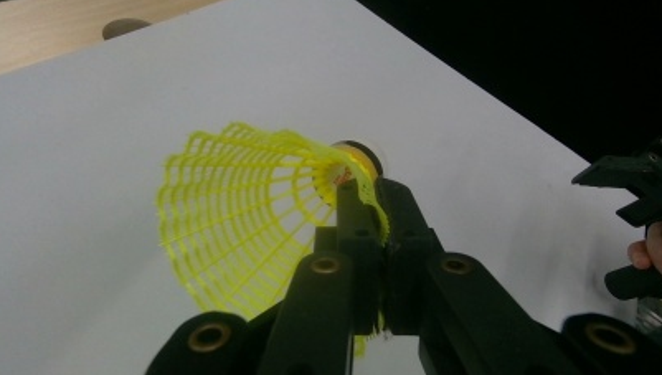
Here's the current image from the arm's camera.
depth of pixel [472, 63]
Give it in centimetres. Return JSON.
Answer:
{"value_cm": 67.4}
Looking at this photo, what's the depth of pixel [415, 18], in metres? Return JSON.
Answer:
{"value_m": 0.636}
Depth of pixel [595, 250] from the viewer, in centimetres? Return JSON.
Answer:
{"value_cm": 33.5}
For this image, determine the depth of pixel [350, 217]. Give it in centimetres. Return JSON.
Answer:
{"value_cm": 9.0}
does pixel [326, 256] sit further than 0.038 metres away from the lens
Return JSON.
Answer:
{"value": true}
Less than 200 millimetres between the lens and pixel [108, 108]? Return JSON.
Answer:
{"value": false}
